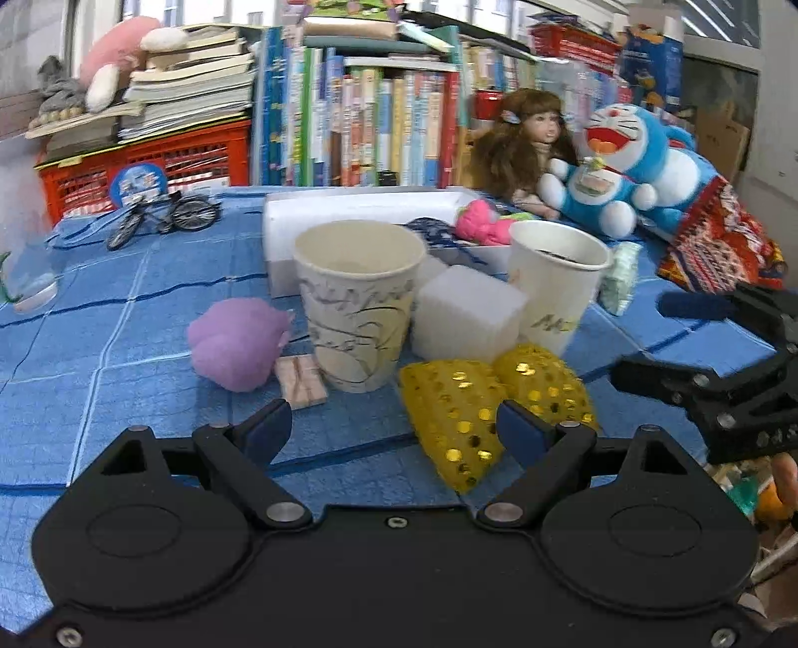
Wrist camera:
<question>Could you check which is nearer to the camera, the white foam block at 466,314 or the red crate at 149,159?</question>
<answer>white foam block</answer>
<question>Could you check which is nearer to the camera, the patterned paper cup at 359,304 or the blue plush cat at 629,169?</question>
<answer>patterned paper cup</answer>
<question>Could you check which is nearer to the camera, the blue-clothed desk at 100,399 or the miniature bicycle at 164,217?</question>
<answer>blue-clothed desk</answer>
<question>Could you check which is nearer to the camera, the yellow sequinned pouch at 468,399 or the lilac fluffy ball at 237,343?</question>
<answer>yellow sequinned pouch</answer>
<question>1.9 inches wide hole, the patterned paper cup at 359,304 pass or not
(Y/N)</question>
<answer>N.</answer>
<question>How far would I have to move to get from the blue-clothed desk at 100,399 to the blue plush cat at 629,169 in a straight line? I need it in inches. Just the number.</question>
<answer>27.0</answer>
